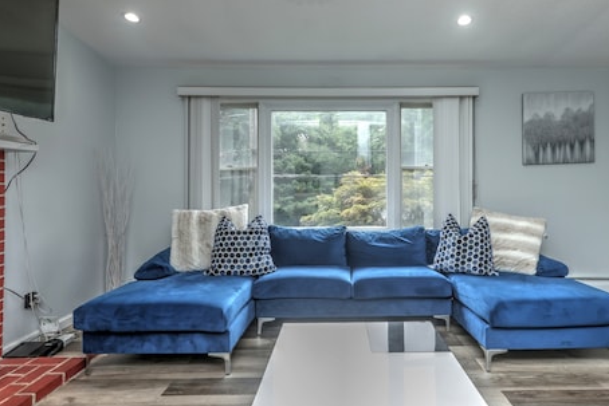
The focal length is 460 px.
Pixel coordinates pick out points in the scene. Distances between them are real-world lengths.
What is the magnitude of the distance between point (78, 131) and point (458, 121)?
3238 mm

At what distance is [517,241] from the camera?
3497mm

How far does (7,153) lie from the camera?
2.96 m

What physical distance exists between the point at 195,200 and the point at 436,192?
88.3 inches

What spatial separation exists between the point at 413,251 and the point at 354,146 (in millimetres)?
1184

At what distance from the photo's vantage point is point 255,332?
11.3 feet

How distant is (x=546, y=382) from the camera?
2448 mm

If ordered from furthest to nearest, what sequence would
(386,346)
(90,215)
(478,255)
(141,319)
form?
(90,215)
(478,255)
(141,319)
(386,346)

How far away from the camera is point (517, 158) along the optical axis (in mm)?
4250

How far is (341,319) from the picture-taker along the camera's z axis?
136 inches

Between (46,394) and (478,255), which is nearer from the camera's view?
(46,394)

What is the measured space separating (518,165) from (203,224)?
292 cm

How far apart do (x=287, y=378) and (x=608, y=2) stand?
2988 millimetres

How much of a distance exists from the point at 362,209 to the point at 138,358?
2.27m

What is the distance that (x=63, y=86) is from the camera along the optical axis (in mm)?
3557

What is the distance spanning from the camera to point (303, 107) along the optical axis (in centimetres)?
434

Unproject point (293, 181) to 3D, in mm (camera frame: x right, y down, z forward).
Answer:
(-99, -207, 4411)

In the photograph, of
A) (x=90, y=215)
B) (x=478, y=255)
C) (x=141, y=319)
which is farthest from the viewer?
(x=90, y=215)

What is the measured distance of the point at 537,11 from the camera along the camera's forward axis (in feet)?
9.75

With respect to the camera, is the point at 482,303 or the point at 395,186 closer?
the point at 482,303

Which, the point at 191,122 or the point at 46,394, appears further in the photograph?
the point at 191,122

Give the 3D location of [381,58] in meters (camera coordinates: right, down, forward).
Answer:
(0.69, -1.29, 4.02)

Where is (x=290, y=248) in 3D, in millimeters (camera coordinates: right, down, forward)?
(-107, 371, 3840)
